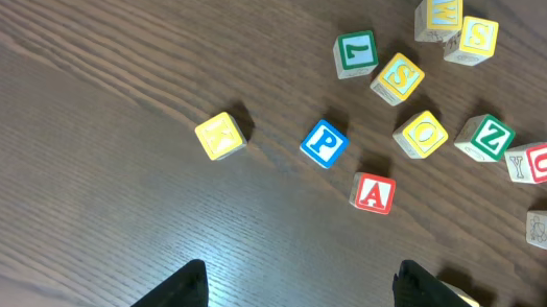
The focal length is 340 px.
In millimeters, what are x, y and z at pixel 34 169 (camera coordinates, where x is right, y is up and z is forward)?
(-214, -15, 320)

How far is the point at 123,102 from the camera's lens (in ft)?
1.040

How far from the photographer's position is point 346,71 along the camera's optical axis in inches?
11.02

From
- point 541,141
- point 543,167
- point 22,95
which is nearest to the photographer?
point 543,167

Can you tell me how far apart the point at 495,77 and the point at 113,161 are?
35.7 centimetres

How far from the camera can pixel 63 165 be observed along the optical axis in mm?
319

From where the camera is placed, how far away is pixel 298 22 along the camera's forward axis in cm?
31.0

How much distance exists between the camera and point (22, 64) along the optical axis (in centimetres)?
32.3

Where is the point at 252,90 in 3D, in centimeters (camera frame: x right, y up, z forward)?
(-1.9, 5.7, 31.1)

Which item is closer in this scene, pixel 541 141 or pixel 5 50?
pixel 541 141

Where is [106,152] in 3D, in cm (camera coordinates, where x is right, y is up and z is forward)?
(-14.9, 0.0, 31.7)

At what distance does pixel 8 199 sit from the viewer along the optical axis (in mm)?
321

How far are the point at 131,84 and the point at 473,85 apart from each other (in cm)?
31.2

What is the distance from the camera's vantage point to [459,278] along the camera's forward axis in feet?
0.970

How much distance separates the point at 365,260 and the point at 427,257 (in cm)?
5.7

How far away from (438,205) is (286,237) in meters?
0.142

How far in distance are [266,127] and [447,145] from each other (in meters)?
0.166

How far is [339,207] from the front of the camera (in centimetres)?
30.4

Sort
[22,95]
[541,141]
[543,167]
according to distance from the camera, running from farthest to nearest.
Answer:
[22,95]
[541,141]
[543,167]

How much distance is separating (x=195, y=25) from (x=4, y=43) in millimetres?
173

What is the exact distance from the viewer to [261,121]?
12.18 inches
